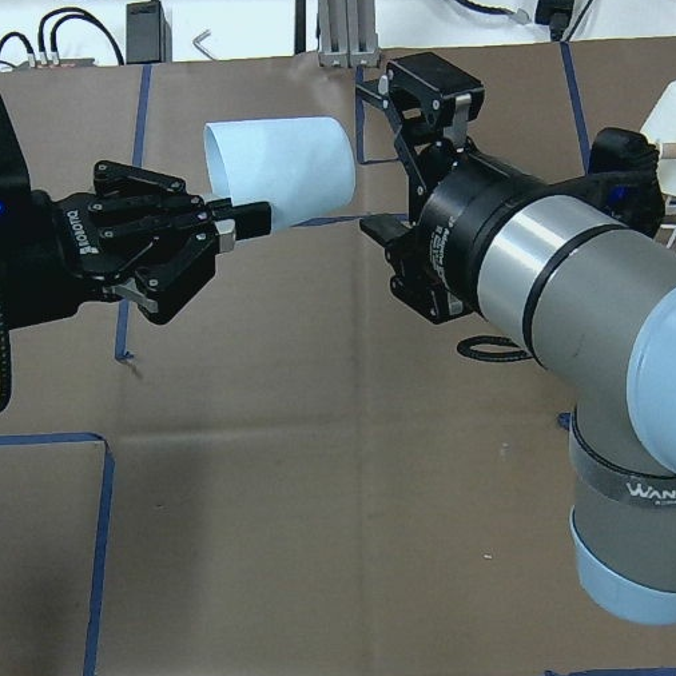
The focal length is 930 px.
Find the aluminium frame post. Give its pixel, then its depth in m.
(348, 38), 1.034 m
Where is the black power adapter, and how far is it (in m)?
(147, 31), 1.207 m
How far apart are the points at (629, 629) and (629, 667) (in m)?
0.03
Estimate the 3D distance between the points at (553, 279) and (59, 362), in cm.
64.3
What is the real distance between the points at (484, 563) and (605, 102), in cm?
55.1
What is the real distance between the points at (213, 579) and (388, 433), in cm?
21.0
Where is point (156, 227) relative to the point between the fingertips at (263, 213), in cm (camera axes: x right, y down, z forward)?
-5.8, 1.9, -4.4
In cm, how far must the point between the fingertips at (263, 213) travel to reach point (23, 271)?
15.5
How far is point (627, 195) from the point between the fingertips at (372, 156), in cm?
17.6
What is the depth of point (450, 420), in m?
0.88
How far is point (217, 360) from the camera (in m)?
0.93
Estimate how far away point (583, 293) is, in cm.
40.4
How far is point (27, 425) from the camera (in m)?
0.91
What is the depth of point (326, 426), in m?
0.89
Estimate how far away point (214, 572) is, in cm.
83.2
